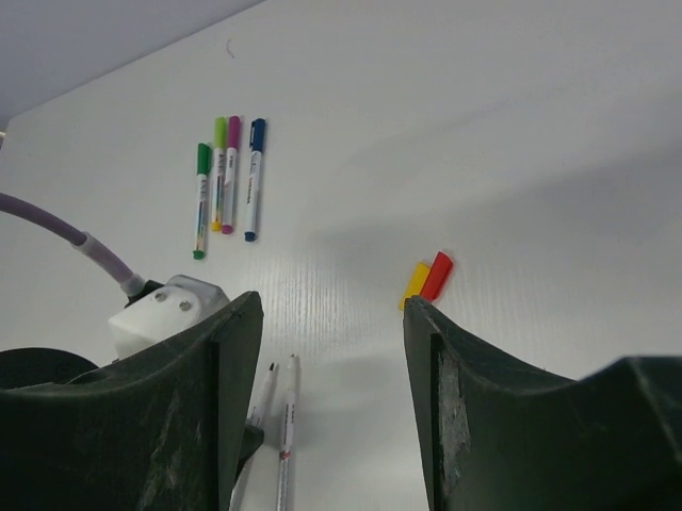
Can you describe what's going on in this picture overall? Two dark gripper fingers reach in from the bottom of the view, with a purplish cable and a white connector at the left. Beyond them, a group of slim white pens with colourful caps lies at the upper left, and a short yellow piece and a short red piece lie side by side nearer the middle. Two more slender white pen-like items are partly visible by the left finger.
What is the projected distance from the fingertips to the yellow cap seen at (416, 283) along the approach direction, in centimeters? approximately 10.8 cm
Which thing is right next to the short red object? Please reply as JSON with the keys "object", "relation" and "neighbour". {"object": "short red object", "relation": "next to", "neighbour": "short yellow object"}
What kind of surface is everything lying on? The things are lying on a plain, smooth, pale grey or white surface.
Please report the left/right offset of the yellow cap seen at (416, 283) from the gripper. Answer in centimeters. right: 5.5 cm
